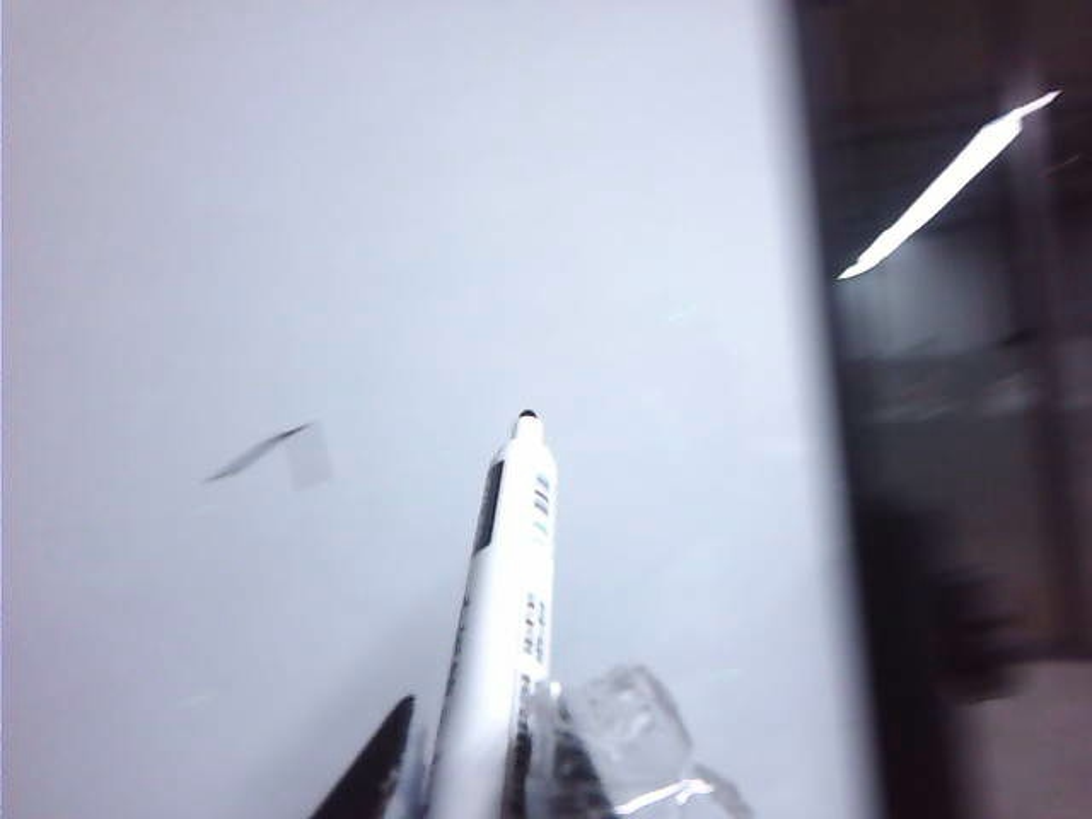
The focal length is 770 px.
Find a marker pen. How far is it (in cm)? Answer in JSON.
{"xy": [502, 638], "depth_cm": 11.4}
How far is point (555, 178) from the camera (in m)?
0.336
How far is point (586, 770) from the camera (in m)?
0.085
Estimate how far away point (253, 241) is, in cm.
35.7
